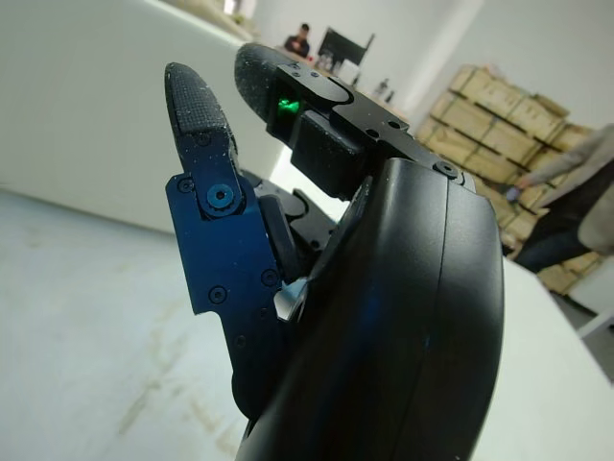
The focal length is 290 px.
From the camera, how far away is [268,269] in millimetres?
70
